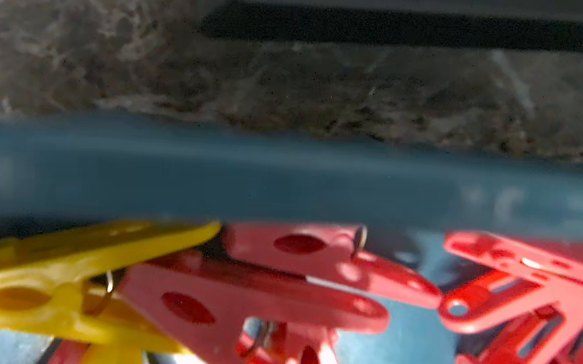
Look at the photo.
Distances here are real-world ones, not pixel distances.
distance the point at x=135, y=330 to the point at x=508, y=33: 9 centimetres
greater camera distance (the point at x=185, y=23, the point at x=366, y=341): the point at x=366, y=341
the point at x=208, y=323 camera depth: 9 centimetres
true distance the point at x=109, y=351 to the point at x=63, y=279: 2 centimetres
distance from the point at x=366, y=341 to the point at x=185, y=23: 9 centimetres
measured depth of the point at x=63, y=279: 9 centimetres
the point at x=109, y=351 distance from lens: 10 centimetres
